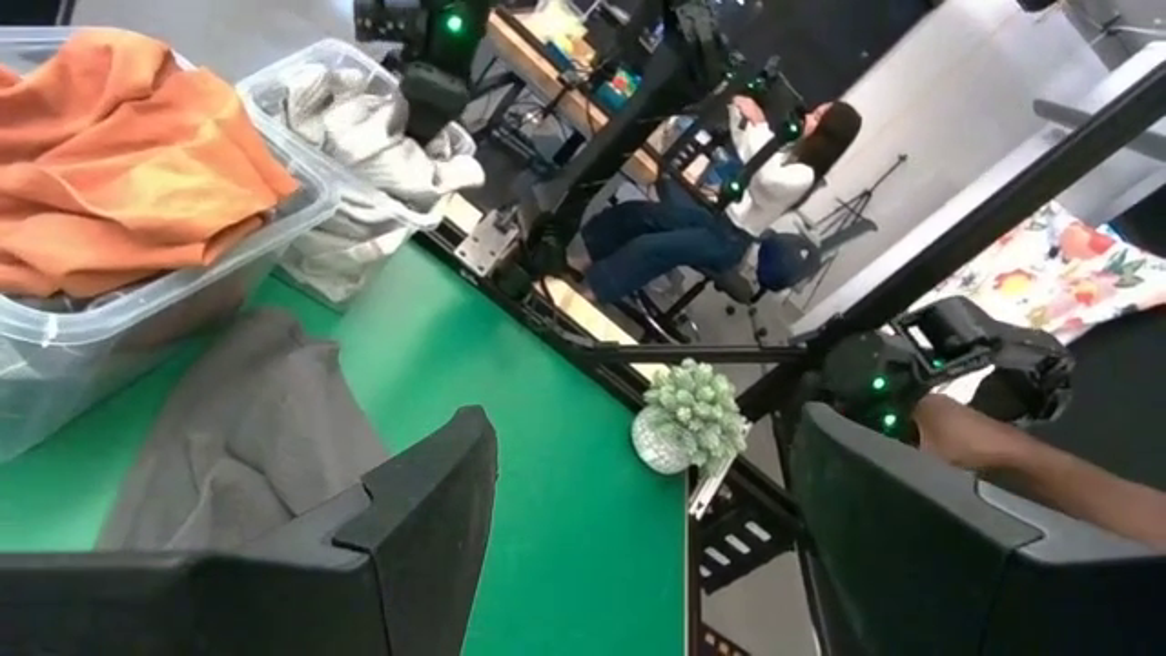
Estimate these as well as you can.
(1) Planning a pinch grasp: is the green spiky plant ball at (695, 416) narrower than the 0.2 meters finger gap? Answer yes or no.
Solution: Yes
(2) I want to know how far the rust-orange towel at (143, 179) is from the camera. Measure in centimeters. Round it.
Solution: 34 centimeters
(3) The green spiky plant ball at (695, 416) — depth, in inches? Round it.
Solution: 33 inches
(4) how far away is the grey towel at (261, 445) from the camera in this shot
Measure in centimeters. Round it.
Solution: 45 centimeters
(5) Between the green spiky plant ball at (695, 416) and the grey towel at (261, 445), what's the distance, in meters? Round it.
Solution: 0.56 meters
